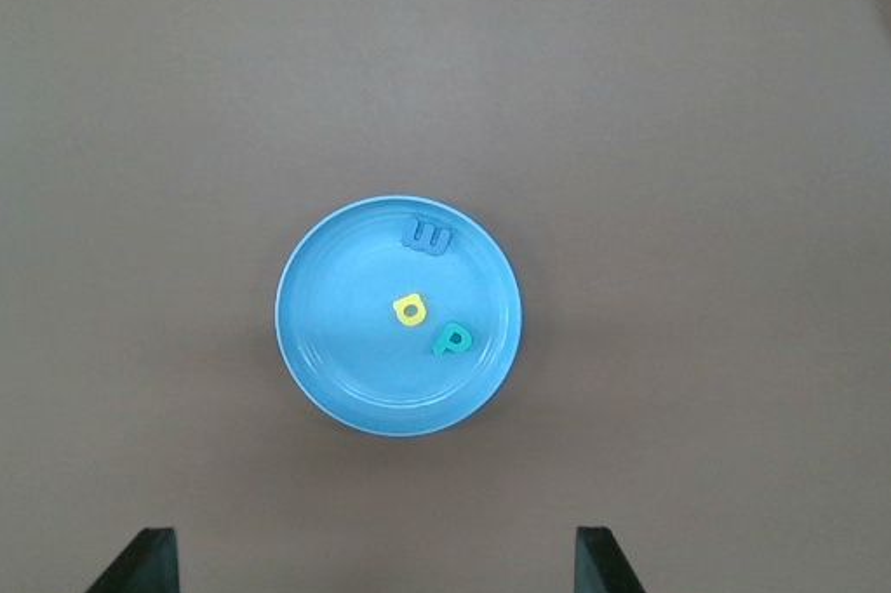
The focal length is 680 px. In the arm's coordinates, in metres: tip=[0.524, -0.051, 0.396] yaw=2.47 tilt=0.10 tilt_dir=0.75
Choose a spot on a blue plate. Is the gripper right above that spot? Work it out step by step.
Blue plate: at (399, 296)
Going straight down, the gripper lands at: (416, 270)
Error right in the picture ≈ -0.015 m
Error up in the picture ≈ -0.022 m
Picture right, in the arm's axes = (cos(yaw), sin(yaw)) = (cos(2.47), sin(2.47)) = (-0.783, 0.622)
Picture up, in the arm's axes = (-sin(yaw), cos(yaw)) = (-0.622, -0.783)
Move = error right × picture right + error up × picture up = -0.015 × (-0.783, 0.622) + (-0.022) × (-0.622, -0.783) = (0.025, 0.008) m
Target = tip + move = (0.524, -0.051) + (0.025, 0.008) = (0.549, -0.043) m
Length of the move = √(0.025² + 0.008²) = 0.026 m
Lined up (within 0.02 m)? 0.026 ≥ 0.02, so no
